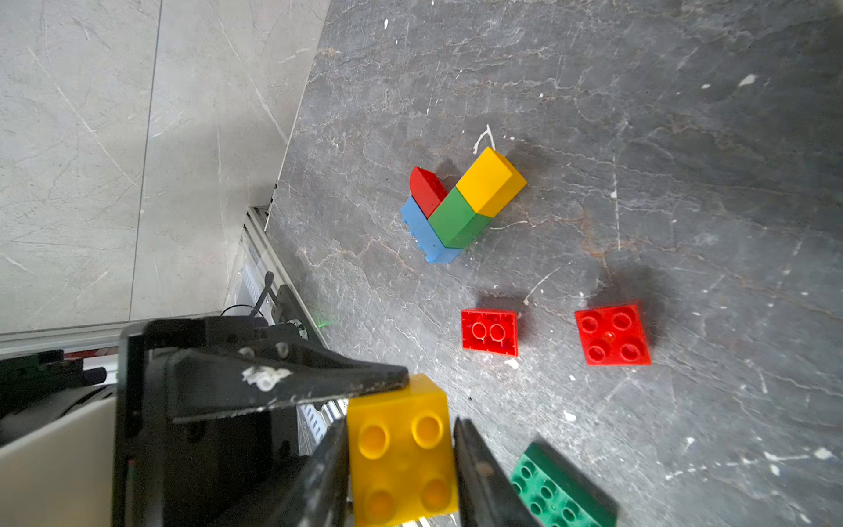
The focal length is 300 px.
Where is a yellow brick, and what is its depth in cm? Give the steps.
Position in the image: (490, 183)
Endpoints: (471, 166), (508, 202)
Size in the image = sqrt((508 - 471)**2 + (202 - 166)**2) = 52 px
Physical size ~ 4.1 cm
Distance = focal length * physical size / size in the image = 300 * 4.1 / 52 = 23.7 cm
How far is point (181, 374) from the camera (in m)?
0.103
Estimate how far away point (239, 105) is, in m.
0.514
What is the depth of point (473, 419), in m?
0.274
